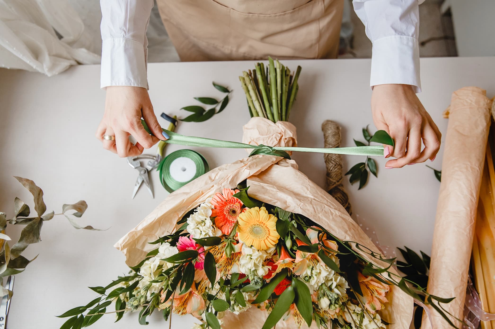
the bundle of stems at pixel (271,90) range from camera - 60 cm.
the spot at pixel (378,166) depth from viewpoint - 61 cm.
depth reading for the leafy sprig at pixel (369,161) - 61 cm.
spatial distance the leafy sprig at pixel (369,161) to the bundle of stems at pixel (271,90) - 21 cm.
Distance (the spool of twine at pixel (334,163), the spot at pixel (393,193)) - 12 cm.
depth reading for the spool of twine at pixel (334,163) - 59 cm.
